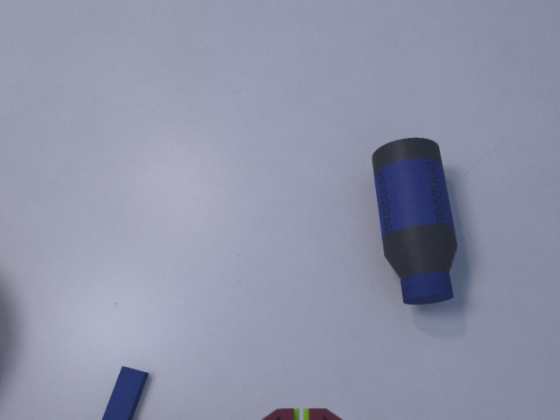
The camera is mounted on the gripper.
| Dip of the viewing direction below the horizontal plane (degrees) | 68 deg |
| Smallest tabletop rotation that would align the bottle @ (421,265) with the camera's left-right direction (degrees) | 87 deg |
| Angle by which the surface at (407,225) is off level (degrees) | 27 deg |
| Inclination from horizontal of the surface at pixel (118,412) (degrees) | 0 deg |
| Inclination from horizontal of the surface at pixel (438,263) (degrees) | 34 deg |
